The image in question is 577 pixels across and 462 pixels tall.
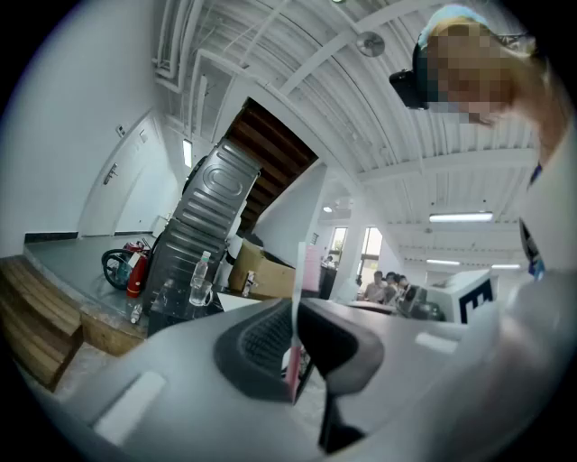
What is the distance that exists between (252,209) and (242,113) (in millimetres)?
1667

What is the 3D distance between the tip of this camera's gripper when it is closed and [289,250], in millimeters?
1643

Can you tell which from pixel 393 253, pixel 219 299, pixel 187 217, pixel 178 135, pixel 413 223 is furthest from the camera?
pixel 393 253

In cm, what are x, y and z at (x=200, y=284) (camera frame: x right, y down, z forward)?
(-45.7, 27.0, 58.1)

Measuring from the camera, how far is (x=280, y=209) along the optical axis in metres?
2.352

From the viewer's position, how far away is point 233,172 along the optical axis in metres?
1.122

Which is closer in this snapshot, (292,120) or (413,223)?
(292,120)

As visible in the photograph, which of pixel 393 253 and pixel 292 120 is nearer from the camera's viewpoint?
pixel 292 120

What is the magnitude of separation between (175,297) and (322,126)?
2.086 meters

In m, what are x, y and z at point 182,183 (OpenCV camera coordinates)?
(-4.104, -1.771, 4.162)

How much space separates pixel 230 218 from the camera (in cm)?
111.8

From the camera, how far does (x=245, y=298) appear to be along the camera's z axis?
0.825m

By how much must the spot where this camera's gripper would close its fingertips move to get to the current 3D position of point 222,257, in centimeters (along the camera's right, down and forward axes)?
(-61.6, 18.2, 99.3)

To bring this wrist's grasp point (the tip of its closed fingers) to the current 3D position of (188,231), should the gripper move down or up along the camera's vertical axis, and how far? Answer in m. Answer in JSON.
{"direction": "up", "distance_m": 0.048}

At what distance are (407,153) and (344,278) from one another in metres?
2.002

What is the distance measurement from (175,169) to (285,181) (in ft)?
11.585

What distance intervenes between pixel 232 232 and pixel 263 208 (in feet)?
5.051

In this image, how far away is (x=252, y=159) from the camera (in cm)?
122.5

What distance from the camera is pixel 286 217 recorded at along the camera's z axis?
2.115 metres

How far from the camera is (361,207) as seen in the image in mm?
2161

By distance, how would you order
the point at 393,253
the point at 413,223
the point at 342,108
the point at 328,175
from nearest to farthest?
the point at 342,108 < the point at 328,175 < the point at 413,223 < the point at 393,253

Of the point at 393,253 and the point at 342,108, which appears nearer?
the point at 342,108

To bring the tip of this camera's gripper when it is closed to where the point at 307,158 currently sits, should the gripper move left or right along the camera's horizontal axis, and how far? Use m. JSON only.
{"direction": "right", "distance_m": 0.236}

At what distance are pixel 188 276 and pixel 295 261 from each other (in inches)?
43.33

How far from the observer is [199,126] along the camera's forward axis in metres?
1.665

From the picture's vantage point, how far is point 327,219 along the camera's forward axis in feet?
11.384

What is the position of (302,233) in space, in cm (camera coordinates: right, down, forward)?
(13.2, 3.2, 169.9)
